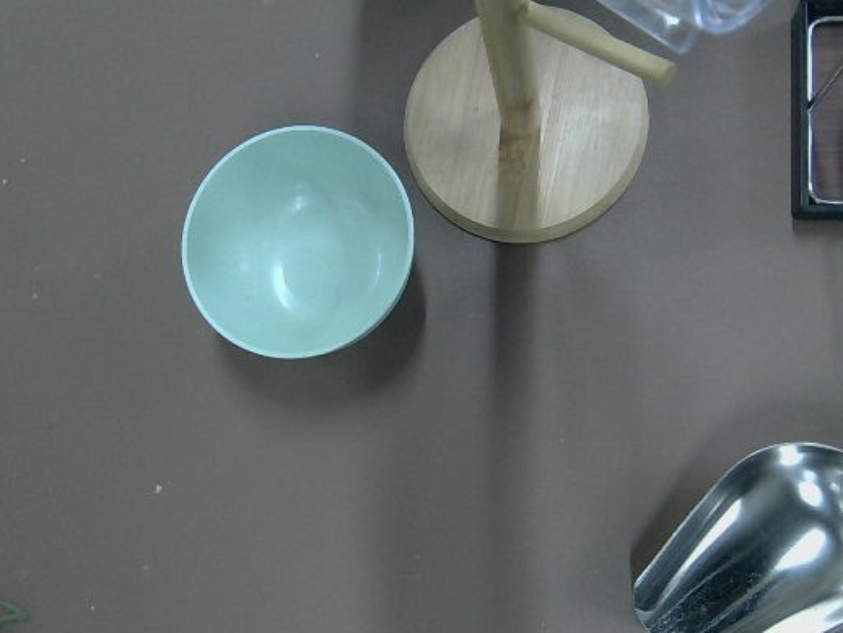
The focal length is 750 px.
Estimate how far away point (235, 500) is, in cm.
46.7
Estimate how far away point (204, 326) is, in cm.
48.3
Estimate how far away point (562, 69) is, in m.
0.463
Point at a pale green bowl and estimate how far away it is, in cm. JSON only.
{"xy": [300, 220], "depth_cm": 47.1}
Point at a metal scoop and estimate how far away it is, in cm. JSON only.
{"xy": [791, 549], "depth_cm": 40.5}
